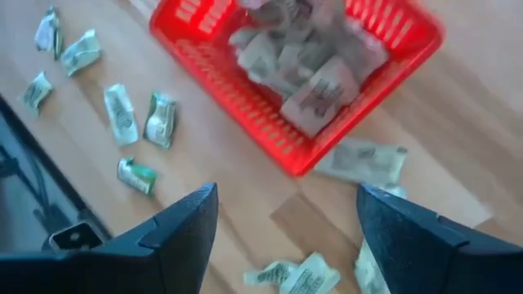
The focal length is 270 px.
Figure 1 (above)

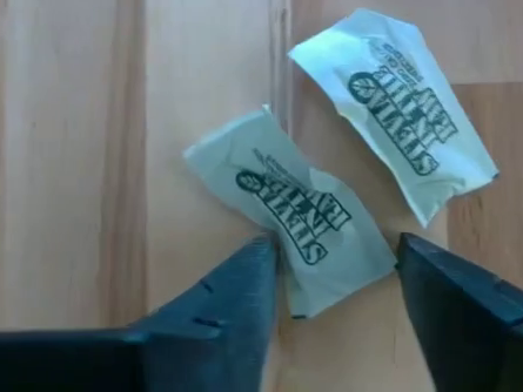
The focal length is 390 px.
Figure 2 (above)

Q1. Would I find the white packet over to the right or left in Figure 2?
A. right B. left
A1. A

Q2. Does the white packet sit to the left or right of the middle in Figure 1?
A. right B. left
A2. B

